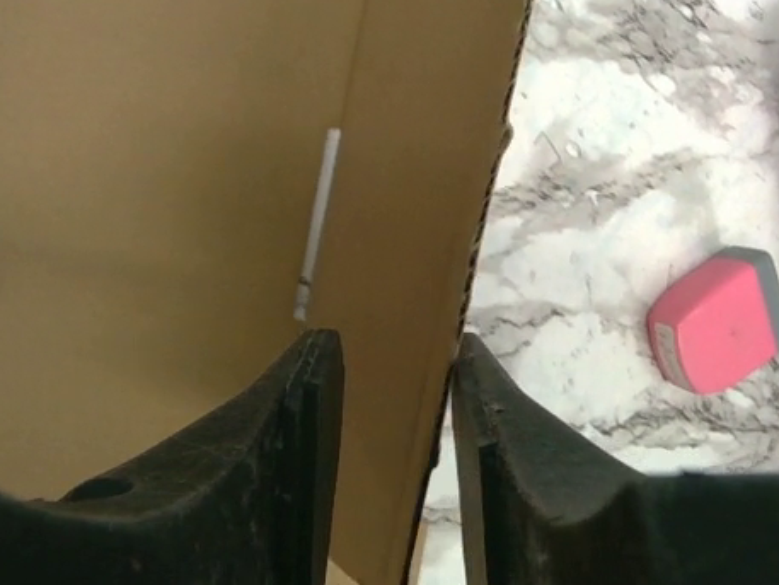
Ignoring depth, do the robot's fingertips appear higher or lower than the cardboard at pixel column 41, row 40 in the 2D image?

Lower.

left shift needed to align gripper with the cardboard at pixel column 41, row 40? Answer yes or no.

Yes.

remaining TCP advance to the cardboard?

8.4 centimetres.

